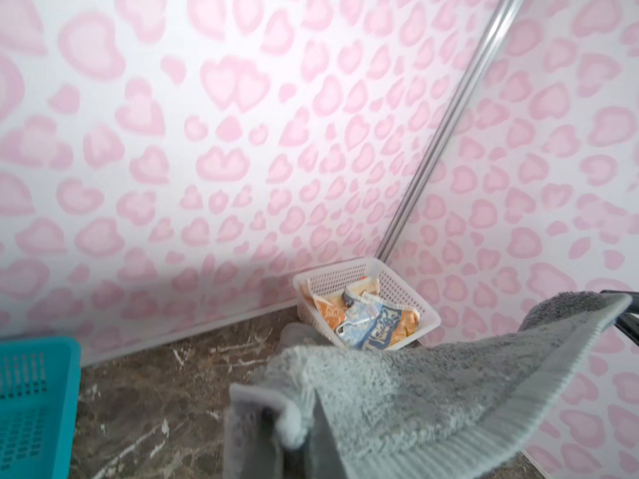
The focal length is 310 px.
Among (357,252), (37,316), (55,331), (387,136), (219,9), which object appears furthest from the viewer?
(357,252)

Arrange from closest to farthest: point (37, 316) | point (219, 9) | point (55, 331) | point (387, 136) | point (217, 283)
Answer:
point (219, 9), point (37, 316), point (55, 331), point (217, 283), point (387, 136)

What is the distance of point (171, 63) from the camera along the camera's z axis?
0.405 metres

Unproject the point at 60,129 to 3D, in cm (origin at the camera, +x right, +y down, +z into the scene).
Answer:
(-33.6, -13.3, 36.5)

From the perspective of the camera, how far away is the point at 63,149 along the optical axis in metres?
0.379

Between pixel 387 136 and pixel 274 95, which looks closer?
pixel 274 95

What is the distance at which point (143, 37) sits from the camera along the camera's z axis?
0.370 m

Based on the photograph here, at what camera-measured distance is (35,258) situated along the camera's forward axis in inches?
16.75

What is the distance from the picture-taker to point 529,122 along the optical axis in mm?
739

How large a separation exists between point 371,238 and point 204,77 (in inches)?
26.41

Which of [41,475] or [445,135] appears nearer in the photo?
[41,475]

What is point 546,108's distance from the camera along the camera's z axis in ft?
2.343

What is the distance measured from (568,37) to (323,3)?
53.4 centimetres

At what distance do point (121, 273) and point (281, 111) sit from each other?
1.308 ft

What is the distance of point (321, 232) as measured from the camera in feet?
2.673

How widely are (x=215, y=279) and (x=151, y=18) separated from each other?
46.5 centimetres

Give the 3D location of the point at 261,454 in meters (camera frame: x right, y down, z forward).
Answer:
(-0.013, 0.044, 0.068)

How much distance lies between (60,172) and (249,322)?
0.494 m

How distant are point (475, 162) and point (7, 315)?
101.3cm

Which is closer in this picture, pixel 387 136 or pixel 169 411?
pixel 169 411

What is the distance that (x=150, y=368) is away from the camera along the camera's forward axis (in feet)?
1.914

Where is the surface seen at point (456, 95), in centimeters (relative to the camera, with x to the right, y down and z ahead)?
(34.5, -34.5, 81.4)

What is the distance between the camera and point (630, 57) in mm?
620
